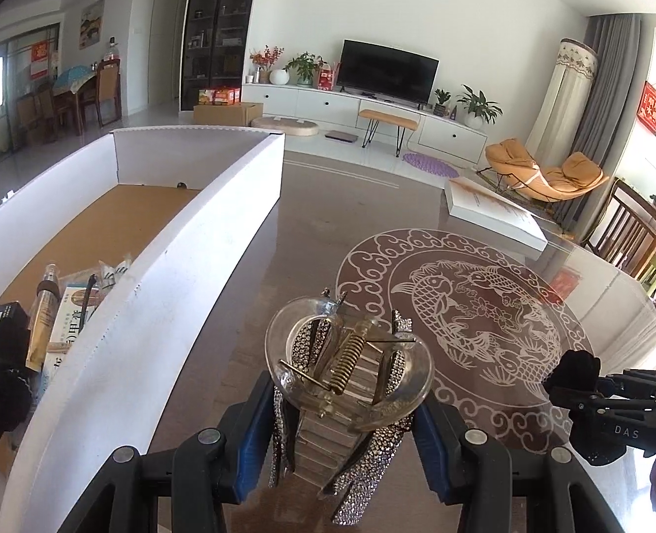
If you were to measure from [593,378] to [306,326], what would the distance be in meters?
0.250

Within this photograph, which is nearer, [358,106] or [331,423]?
[331,423]

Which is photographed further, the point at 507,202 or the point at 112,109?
the point at 112,109

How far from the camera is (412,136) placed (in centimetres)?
255.8

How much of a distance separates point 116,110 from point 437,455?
15.503 ft

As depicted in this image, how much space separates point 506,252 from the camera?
0.425 m

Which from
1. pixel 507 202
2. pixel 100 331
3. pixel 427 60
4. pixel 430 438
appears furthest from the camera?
pixel 427 60

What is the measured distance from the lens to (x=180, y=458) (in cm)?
5.8

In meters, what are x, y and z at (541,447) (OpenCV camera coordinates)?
(0.186, 0.151, 0.180)

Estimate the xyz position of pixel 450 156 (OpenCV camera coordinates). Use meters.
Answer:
(1.136, -1.066, 2.579)

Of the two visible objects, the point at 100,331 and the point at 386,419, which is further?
the point at 100,331

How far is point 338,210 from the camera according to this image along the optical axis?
424 mm

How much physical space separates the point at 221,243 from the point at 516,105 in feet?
10.309

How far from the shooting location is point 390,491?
15.4cm

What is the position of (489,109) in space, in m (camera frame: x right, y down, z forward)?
(1.467, -1.510, 2.267)

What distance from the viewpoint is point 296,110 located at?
2.666 meters

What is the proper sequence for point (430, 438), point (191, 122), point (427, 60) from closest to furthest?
point (430, 438)
point (427, 60)
point (191, 122)

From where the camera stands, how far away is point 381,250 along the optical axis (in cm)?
36.1

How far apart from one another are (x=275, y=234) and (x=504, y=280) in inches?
11.93

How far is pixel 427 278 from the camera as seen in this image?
1.096 feet

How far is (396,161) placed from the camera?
229.6 centimetres

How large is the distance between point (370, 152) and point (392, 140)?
37.5 centimetres

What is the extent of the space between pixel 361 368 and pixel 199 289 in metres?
0.176
